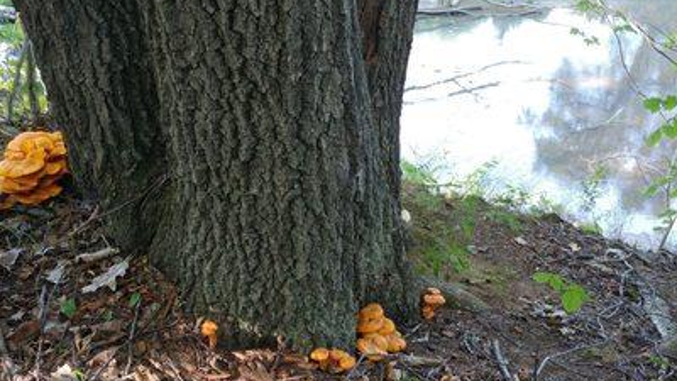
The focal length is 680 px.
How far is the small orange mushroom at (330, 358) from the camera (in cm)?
282.6
